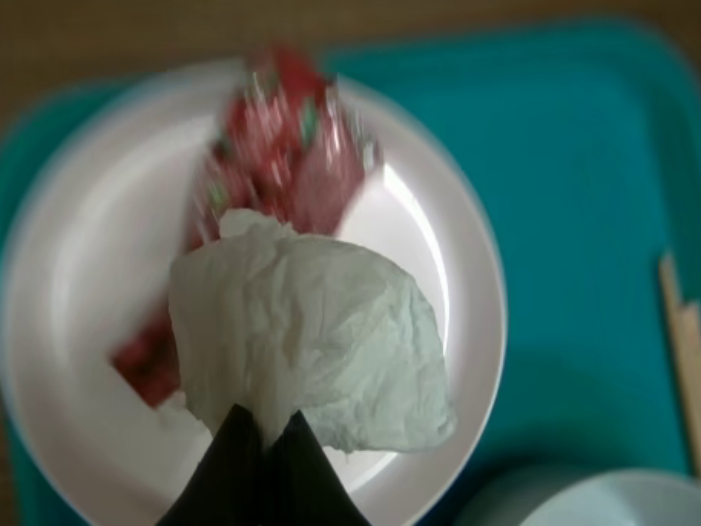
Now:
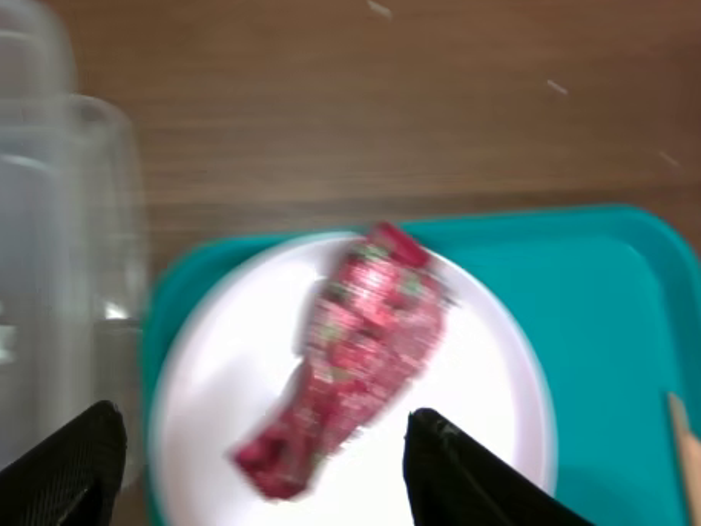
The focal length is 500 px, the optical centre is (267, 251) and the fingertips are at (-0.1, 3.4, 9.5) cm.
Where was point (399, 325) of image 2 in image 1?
[301, 180]
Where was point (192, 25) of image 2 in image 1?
out of view
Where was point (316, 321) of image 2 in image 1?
[203, 188]
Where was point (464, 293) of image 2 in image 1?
[387, 138]
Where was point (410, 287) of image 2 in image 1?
[309, 126]
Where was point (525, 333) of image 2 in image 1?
[475, 190]
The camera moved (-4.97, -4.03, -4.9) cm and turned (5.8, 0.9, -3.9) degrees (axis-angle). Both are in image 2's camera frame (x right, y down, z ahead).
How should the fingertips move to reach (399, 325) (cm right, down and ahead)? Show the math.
Match in image 1: (301, 180)
Lens distortion: small
With the camera's turn undone = (301, 180) rotated by (-5.8, -0.9, 3.9) degrees = (296, 233)
Parallax in x = 296 - 399 = -103 px
Pixels from centre = 296 - 267 = 29 px
Depth = (focal length * move right - pixels from centre * move ahead) / parallax = (500 * (-4.97) - 29 * (-4.9)) / (-103) = (-2485 - (-142.1)) / (-103) = -2342.9 / (-103) = 22.7 cm
Right of the camera = (x - centre x) * depth / focal length = (399 - 267) * 22.7 / 500 = 6.0 cm
Down from the camera = (y - centre y) * depth / focal length = (325 - 251) * 22.7 / 500 = 3.4 cm
Offset = (right, down, depth) - fingertips = (6.0, 3.4, 22.7) - (-0.1, 3.4, 9.5) = (6.1, 0.0, 13.2) cm
Would the fingertips close on that exact spot? no
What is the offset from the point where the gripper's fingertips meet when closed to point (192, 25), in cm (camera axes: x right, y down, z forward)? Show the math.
Match in image 1: out of view, so can't triangulate
Depth by eye ~ 27.5 cm
Right of the camera ~ -4.2 cm
Down from the camera ~ -12.6 cm
Offset = (right, down, depth) - fingertips = (-4.2, -12.6, 27.5) - (-0.1, 3.4, 9.5) = (-4.1, -16.0, 18.0) cm
Would the fingertips close on that exact spot? no
